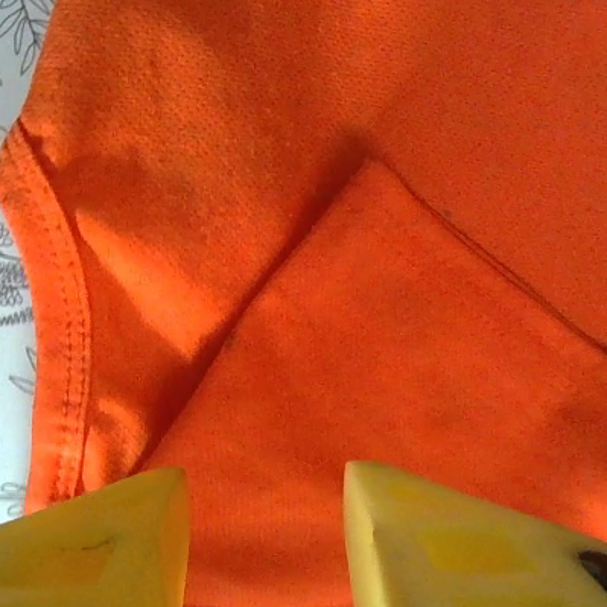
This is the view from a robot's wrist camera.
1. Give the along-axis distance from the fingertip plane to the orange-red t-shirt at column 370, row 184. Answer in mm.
About 81 mm
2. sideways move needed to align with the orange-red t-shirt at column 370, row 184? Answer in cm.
2.8 cm right
